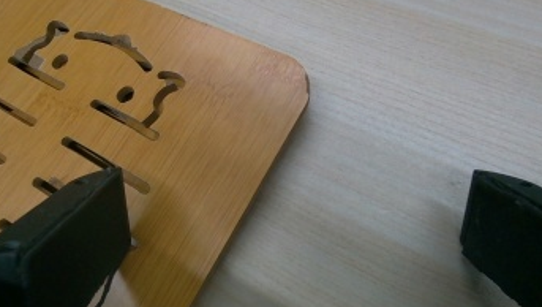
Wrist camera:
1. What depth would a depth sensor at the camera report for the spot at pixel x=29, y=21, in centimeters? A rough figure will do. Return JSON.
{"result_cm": 12}
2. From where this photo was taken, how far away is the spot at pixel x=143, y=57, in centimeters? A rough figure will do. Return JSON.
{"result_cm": 11}
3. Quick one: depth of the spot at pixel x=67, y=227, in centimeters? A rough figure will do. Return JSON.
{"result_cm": 6}
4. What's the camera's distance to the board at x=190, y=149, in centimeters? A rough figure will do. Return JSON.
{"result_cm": 10}
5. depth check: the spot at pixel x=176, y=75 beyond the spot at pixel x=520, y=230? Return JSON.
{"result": true}
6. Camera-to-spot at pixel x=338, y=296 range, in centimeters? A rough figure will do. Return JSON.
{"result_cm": 10}
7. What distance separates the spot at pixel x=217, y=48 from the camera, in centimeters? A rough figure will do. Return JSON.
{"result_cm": 11}
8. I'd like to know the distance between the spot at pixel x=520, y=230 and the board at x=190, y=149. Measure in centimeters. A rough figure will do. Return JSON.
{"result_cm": 8}
